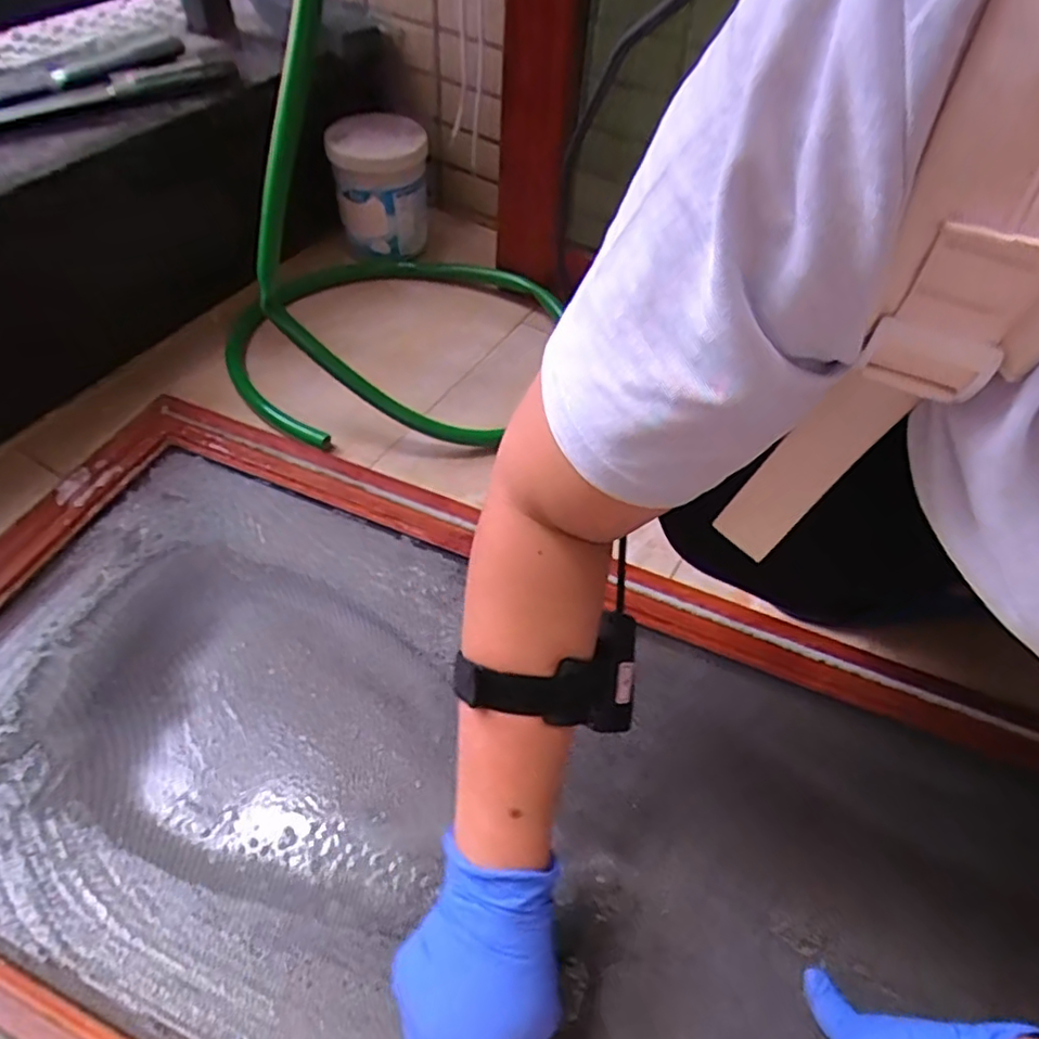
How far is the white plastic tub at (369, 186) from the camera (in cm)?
84.9
